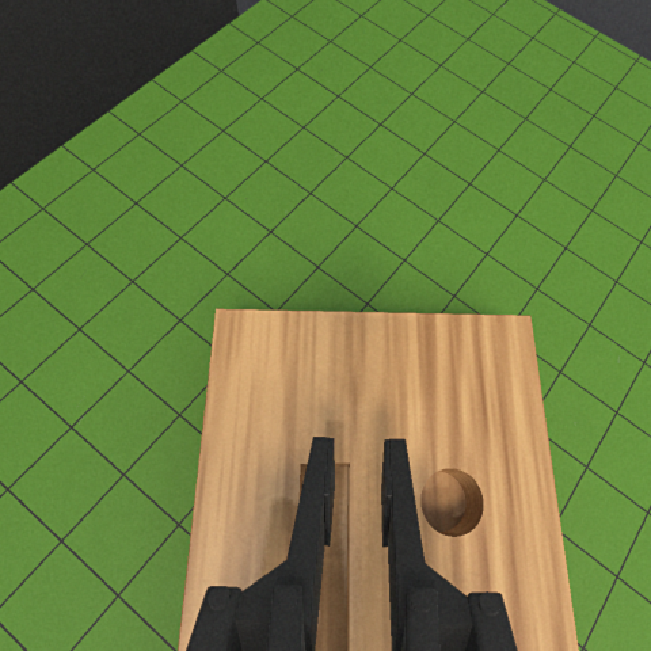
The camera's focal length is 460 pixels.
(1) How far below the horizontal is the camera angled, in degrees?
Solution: 70 deg
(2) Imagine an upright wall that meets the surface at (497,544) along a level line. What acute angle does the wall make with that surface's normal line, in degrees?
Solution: 0 deg
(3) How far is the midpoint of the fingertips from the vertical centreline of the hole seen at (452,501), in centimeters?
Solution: 4 cm
